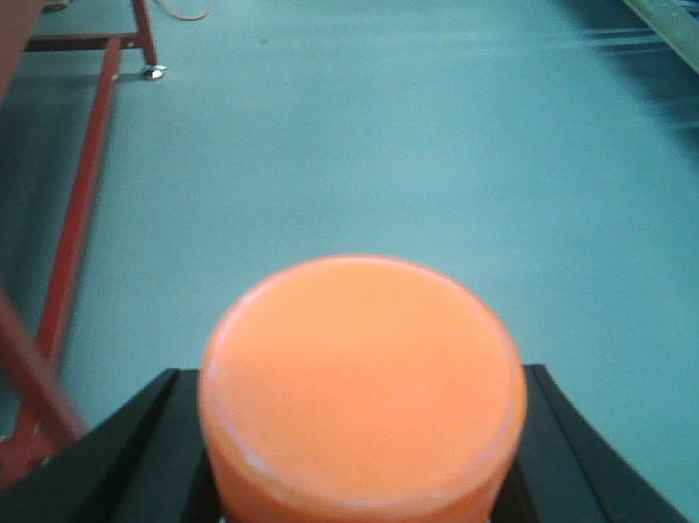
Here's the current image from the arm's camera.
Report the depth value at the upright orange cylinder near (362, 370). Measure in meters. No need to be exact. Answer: About 0.1 metres
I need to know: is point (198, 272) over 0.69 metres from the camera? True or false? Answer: True
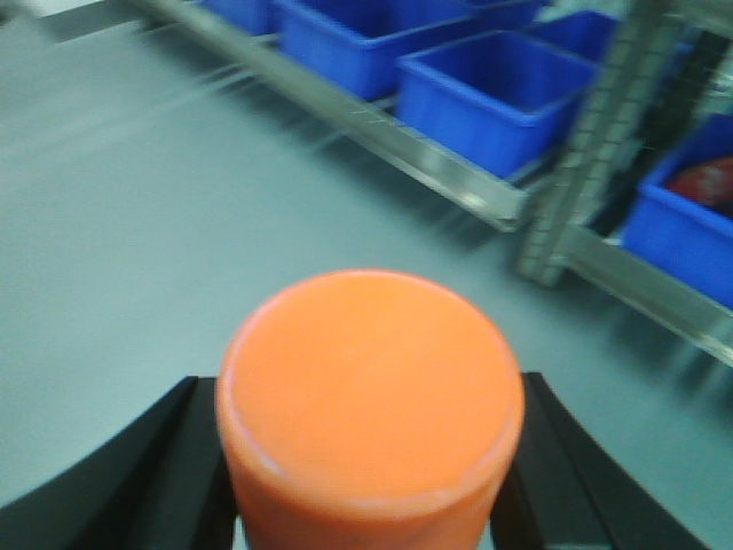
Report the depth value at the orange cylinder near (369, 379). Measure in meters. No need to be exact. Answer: About 0.1 metres
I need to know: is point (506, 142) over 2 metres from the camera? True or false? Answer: False
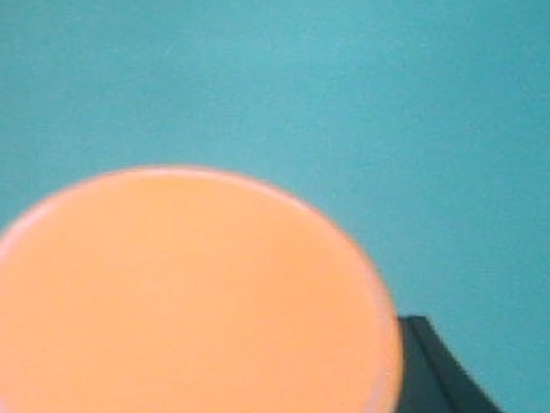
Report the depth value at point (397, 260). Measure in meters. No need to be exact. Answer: About 1.4 metres
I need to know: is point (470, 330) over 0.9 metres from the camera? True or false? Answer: True
